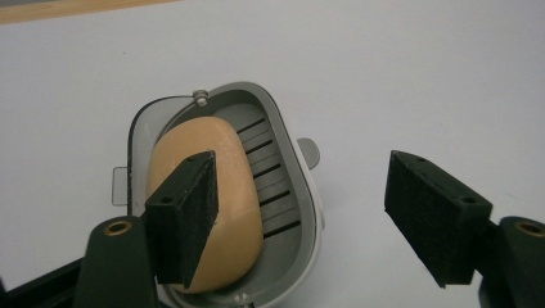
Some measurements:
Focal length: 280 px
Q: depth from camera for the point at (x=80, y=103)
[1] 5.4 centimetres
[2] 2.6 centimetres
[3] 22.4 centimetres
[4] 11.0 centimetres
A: [3] 22.4 centimetres
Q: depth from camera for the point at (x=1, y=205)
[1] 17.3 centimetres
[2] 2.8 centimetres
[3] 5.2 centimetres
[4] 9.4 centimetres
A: [1] 17.3 centimetres
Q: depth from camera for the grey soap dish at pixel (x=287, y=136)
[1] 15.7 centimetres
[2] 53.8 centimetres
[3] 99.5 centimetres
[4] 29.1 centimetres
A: [1] 15.7 centimetres
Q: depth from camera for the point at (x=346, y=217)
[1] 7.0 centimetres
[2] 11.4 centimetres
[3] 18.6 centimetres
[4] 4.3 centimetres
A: [3] 18.6 centimetres
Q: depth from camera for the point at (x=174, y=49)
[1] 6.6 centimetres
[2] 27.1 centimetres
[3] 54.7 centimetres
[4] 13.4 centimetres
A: [2] 27.1 centimetres
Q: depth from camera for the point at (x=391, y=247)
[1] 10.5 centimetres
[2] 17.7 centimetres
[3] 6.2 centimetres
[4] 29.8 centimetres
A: [2] 17.7 centimetres
